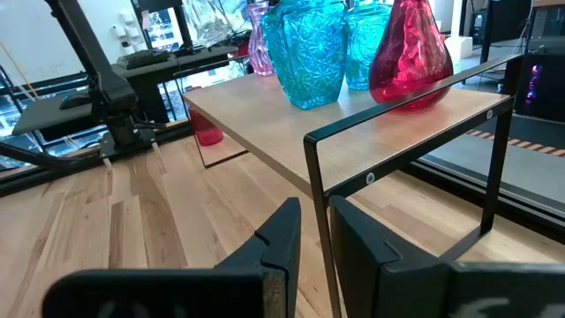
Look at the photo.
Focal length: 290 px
> If the red vase at x=412, y=63 is to end up where the large teal-blue vase at x=305, y=26 is now, must it go left or right in the camera view?
Left.
> Were the wrist camera rolled upside down about its lens axis, would the large teal-blue vase at x=305, y=26 show up to the left or right of the red vase at x=412, y=63?
Right.
> To approach the ribbed pink vase at x=261, y=62 from its side facing away from the gripper, should you come in from the left or right, in the camera's view?
Left.
